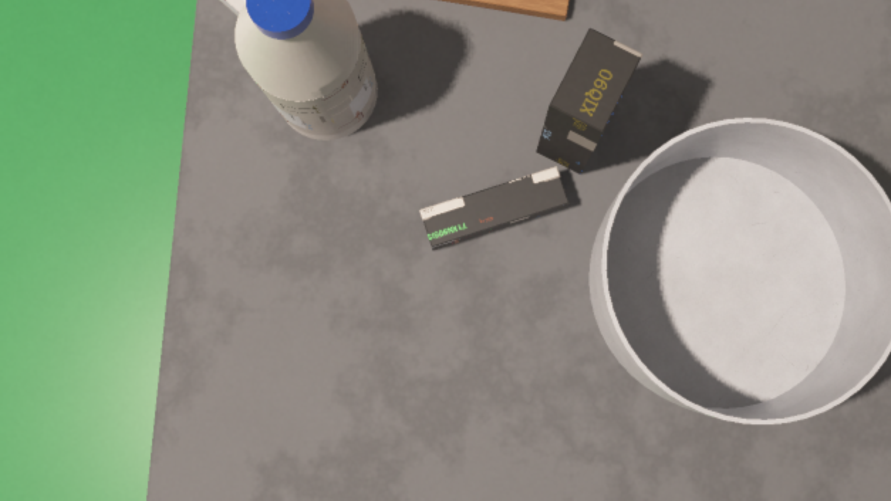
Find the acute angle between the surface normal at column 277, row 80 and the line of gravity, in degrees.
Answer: roughly 63°
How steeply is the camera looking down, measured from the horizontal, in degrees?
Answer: roughly 84°
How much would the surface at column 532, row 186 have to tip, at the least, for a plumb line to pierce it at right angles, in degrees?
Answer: roughly 0°
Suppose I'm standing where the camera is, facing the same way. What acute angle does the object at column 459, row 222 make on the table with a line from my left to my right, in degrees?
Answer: roughly 18°
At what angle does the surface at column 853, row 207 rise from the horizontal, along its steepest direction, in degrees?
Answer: roughly 89°
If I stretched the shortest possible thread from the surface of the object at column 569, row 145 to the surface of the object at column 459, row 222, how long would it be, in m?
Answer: roughly 0.006 m
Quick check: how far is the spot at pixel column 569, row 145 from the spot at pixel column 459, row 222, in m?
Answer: roughly 0.083 m
